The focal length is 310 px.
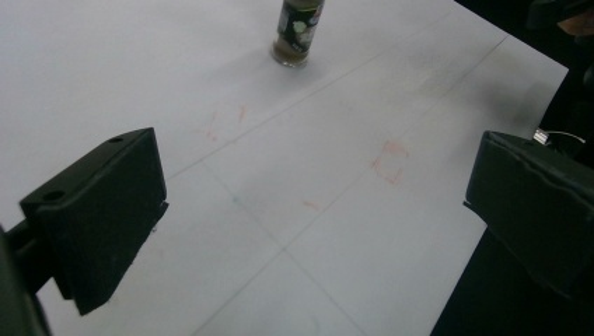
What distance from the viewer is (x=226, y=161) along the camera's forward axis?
238 mm

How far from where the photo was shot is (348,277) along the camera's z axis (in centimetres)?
21.1

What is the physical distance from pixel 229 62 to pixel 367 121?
0.150m

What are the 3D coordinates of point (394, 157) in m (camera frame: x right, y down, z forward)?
(0.092, -0.010, 0.287)

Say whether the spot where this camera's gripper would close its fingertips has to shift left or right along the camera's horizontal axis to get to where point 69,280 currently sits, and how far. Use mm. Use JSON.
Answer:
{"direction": "left", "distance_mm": 49}

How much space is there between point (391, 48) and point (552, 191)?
37.3cm

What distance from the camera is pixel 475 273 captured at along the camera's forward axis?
23.8 cm

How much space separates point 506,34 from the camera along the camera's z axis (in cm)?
51.9

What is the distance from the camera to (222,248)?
20.0 centimetres

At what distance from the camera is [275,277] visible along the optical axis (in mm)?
198

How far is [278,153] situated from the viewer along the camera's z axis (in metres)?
0.255

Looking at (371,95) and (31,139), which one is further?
(371,95)

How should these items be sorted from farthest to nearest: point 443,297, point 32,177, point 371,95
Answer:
point 371,95 → point 443,297 → point 32,177

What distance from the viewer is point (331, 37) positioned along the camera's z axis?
37.2 centimetres

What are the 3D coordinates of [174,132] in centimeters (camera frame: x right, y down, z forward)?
(-9.7, -2.9, 24.0)

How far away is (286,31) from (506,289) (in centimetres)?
29.0

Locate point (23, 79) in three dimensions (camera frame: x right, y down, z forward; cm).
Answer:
(-21.1, -6.9, 23.2)

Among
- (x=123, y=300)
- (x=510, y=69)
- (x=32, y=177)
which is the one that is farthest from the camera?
(x=510, y=69)

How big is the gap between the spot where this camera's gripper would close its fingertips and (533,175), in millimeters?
63

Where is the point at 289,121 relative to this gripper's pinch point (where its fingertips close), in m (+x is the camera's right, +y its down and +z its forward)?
(-0.012, -0.038, 0.170)

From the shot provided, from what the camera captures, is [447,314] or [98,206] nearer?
[98,206]

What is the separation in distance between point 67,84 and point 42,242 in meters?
0.241

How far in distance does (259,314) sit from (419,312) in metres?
0.111

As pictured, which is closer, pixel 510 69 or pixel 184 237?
pixel 184 237

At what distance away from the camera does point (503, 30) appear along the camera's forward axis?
1.822 feet

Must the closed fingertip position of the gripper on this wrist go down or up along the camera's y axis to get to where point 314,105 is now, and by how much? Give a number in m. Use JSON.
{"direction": "up", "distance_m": 0.056}

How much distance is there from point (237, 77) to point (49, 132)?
15.5 cm
